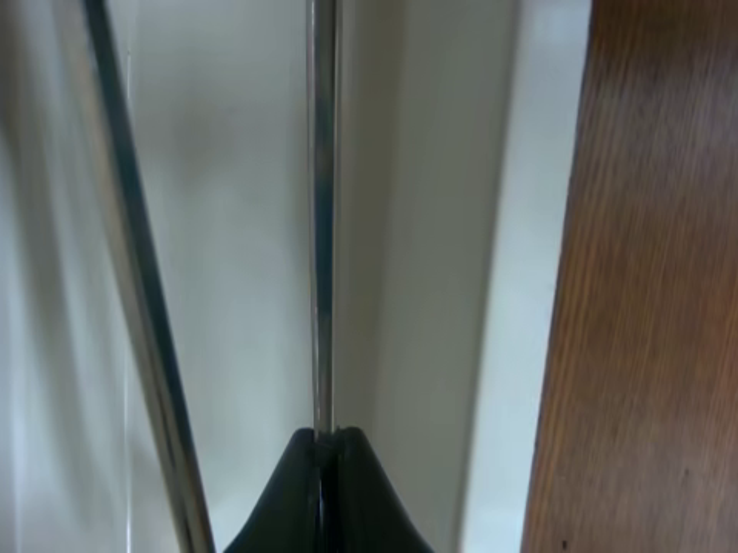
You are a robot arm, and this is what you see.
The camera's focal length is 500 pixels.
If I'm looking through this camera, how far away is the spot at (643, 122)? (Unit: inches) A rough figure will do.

Roughly 7 in

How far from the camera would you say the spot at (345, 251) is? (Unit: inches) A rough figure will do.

Roughly 6 in

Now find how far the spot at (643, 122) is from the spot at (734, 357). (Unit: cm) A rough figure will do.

Roughly 9 cm

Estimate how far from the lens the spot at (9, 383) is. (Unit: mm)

Roughly 130 mm

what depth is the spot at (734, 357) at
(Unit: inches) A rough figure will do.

Roughly 7 in

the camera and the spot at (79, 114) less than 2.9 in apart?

No

